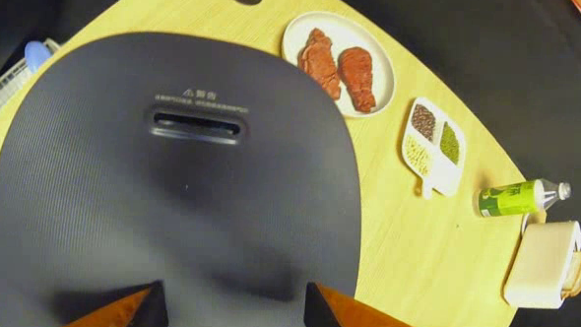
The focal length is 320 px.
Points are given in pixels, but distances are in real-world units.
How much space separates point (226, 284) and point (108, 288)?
6.4 centimetres

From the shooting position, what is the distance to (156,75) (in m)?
0.17

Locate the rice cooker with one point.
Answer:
[173,201]

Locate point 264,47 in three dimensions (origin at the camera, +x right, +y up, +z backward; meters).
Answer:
(-0.033, 0.192, -0.430)

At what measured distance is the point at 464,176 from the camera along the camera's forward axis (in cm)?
56.3

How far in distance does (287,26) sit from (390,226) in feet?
1.25

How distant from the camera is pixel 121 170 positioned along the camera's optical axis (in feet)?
0.49

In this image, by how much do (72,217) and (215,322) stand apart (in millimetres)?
101

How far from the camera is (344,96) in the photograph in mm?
457

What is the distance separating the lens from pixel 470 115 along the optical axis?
24.77 inches

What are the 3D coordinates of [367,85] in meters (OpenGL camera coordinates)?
(0.126, 0.138, -0.474)

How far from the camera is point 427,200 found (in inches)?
19.63

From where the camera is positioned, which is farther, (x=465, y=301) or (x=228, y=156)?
(x=465, y=301)

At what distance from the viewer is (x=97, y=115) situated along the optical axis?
15.1 centimetres

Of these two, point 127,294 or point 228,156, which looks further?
point 228,156

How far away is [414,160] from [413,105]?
0.373 ft

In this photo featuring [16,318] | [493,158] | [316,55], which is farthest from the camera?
[493,158]

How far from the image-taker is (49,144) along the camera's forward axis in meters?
0.14
